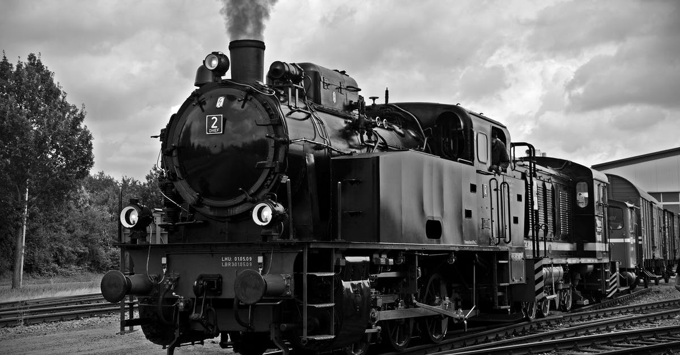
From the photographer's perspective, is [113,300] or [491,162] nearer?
[113,300]

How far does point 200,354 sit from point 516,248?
18.8 ft

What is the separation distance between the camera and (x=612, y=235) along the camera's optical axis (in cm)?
2031

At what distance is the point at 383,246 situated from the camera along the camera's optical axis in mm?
8289

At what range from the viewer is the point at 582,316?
15.1 metres

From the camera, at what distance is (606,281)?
691 inches

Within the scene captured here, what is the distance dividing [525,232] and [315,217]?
6.53 meters

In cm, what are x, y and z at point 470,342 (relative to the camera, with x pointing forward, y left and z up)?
(1080, -212, -268)

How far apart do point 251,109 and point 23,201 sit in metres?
19.0

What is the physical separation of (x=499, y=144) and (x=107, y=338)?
25.5 feet

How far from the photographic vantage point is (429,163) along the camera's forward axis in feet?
30.6

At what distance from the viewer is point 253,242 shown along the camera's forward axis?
7.61 metres

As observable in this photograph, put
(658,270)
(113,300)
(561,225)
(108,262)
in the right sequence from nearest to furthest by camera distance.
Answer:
(113,300)
(561,225)
(658,270)
(108,262)

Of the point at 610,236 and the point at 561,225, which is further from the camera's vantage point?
the point at 610,236

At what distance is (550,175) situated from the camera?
52.5 ft

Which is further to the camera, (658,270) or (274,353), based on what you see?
(658,270)

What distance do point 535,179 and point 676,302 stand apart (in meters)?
6.57

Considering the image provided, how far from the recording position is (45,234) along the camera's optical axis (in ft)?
101

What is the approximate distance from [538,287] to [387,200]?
220 inches

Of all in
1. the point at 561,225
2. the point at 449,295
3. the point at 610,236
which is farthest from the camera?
the point at 610,236

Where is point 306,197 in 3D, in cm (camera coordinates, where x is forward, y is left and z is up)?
(830, 41, -25)

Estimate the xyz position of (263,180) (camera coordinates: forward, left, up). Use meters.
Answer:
(8.09, 0.93, -0.04)

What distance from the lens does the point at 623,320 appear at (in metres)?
13.4
